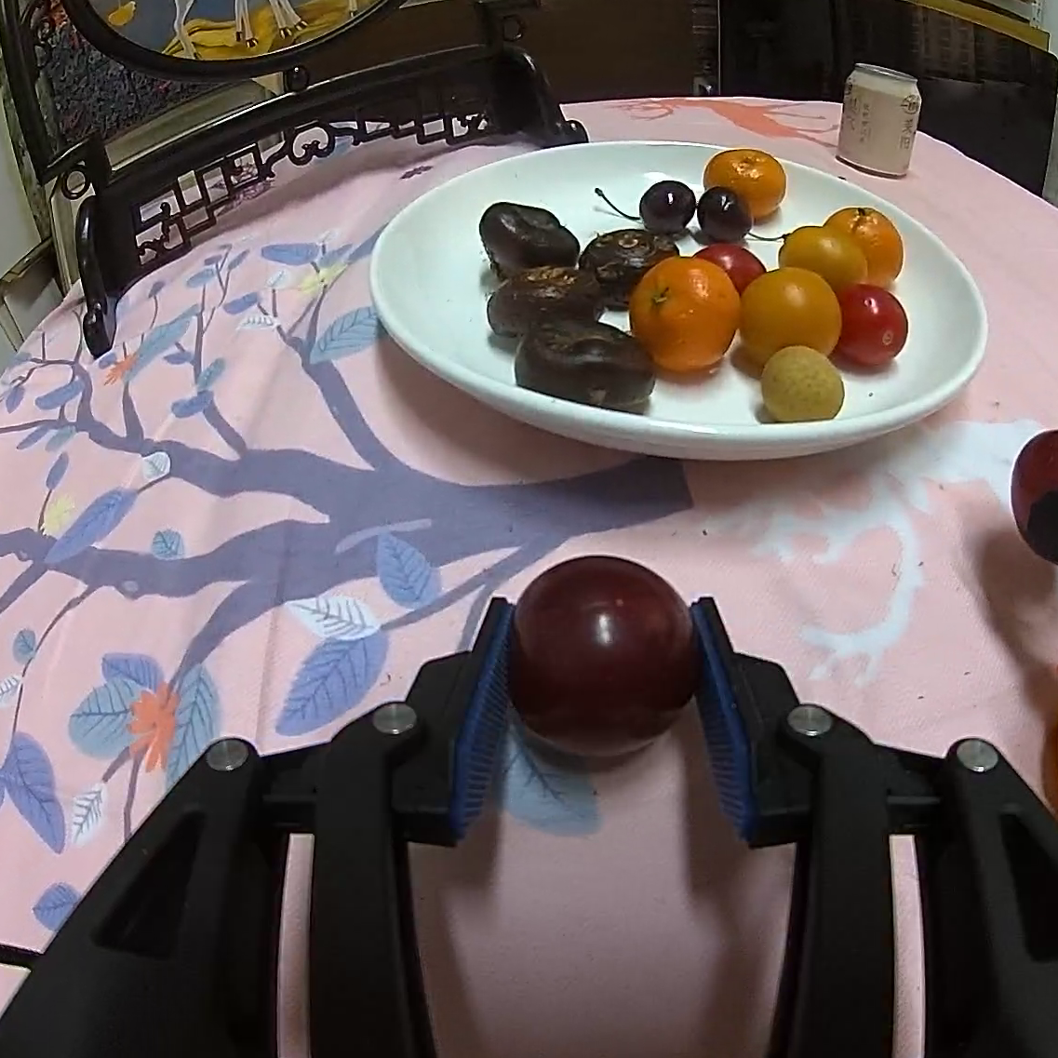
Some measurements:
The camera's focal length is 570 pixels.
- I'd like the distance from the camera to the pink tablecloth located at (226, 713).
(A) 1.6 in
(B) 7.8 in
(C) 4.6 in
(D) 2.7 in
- (C)
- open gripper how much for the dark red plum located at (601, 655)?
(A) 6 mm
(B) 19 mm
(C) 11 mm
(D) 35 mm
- (D)
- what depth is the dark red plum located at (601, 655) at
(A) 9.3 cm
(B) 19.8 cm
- (A)
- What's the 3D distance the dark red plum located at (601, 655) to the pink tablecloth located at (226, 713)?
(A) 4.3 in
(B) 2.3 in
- (A)
